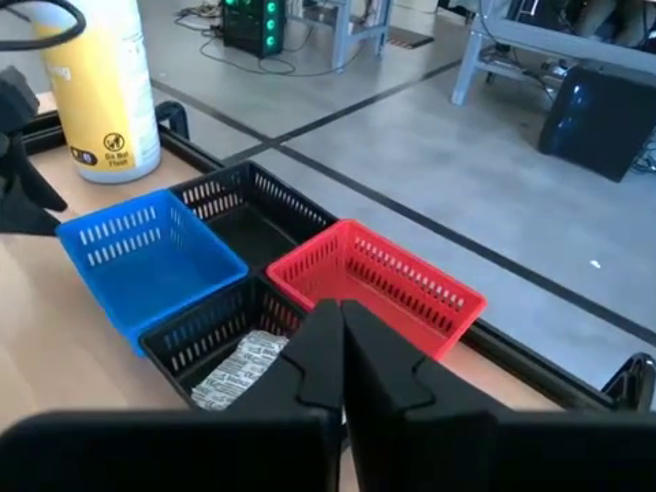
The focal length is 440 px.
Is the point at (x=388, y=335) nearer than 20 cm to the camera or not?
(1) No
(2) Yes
(2) Yes
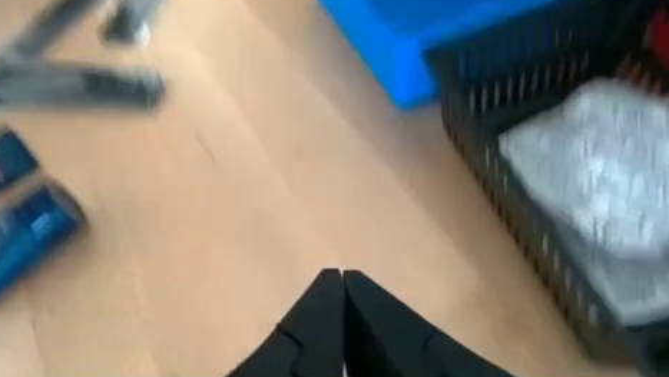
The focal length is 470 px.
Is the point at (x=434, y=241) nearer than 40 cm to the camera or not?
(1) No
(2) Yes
(2) Yes
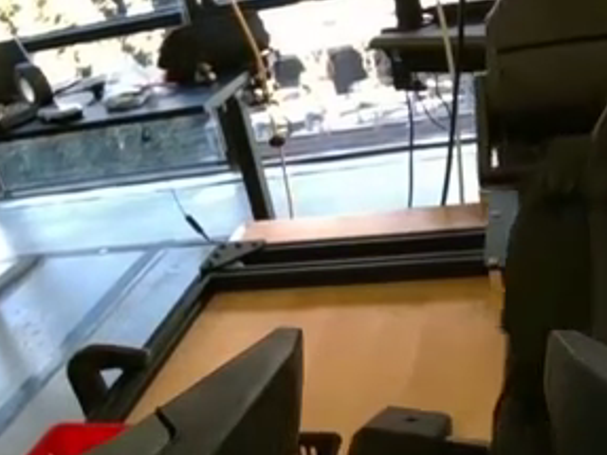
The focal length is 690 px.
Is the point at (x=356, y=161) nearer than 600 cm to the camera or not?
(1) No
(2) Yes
(2) Yes
